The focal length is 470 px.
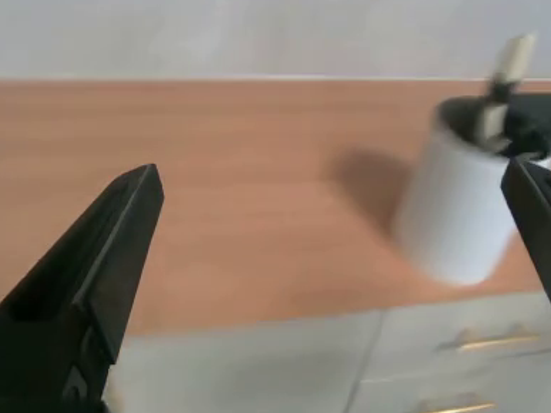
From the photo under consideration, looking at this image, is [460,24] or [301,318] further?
[460,24]

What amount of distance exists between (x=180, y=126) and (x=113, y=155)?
13.3cm

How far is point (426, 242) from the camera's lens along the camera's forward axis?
1.886 ft

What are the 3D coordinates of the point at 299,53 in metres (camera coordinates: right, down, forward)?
(0.051, -0.324, 0.975)

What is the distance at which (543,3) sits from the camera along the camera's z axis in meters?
0.98

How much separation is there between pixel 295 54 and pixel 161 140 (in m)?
0.37

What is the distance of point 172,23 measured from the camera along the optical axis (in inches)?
35.22

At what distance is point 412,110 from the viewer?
93.2 centimetres

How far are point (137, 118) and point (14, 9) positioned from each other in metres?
0.30

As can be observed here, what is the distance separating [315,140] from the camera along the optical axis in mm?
818

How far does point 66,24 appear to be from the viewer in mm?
868

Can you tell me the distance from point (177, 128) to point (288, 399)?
48.7cm

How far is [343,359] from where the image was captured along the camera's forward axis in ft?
2.24

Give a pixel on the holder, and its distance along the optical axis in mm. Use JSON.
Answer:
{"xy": [459, 207], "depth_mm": 524}

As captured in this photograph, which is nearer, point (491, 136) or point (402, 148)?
point (491, 136)

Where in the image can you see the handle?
(506, 71)

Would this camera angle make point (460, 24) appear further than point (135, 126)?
Yes

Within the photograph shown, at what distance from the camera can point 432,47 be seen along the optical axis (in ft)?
3.31

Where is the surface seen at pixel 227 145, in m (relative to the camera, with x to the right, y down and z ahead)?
(-0.081, -0.102, 0.784)
